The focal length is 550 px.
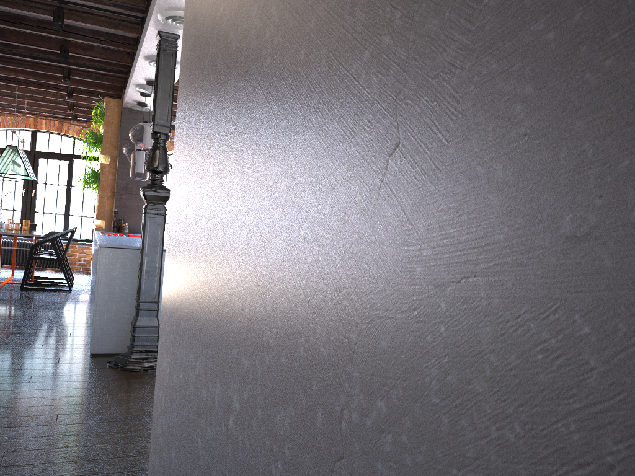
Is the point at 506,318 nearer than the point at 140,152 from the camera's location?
Yes

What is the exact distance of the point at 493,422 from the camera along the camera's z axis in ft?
1.37

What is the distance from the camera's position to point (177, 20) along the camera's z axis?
3.66 metres

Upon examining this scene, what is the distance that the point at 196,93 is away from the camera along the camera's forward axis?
5.90 ft

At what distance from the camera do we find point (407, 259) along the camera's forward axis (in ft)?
1.79

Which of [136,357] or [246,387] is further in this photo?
[136,357]

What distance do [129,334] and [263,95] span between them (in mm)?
3577

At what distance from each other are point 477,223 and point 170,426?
1.62m

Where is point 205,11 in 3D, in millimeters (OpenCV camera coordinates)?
(-355, -729, 1742)

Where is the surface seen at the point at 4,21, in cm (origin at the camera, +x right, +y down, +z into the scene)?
(-269, -189, 472)

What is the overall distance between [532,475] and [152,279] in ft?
12.5

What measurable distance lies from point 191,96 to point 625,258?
1757mm

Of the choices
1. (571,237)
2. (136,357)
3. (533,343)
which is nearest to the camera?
(571,237)

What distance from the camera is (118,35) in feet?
16.6

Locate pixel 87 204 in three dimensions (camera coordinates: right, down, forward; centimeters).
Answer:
(-1848, -301, 4423)

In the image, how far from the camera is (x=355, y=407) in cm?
63

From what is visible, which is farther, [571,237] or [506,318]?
[506,318]

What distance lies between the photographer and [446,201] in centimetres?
49

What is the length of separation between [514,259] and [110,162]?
23.7ft

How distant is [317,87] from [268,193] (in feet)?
0.81

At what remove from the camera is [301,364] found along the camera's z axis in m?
0.79

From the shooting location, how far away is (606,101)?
0.34 meters

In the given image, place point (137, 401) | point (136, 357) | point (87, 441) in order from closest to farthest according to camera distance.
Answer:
point (87, 441), point (137, 401), point (136, 357)
